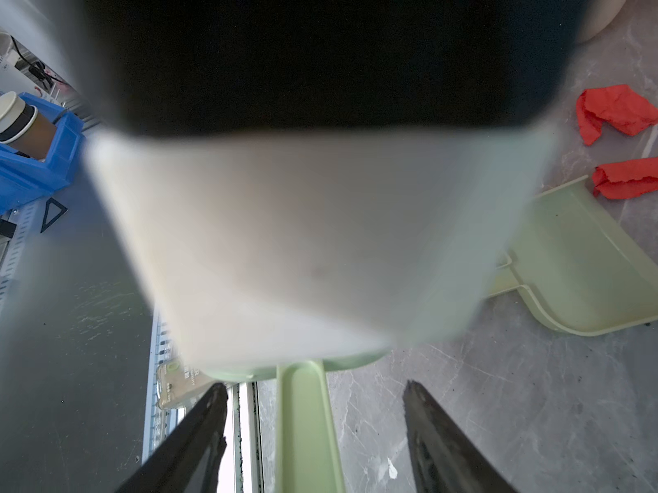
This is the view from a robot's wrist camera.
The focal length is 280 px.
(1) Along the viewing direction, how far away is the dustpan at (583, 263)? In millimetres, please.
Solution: 269 mm
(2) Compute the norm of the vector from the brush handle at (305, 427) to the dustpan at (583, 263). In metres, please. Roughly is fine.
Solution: 0.30 m
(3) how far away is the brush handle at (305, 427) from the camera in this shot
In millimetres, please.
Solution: 96 mm
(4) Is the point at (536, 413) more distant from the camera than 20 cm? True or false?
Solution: true
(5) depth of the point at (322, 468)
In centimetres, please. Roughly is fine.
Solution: 9 cm
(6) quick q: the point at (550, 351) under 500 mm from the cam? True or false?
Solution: true
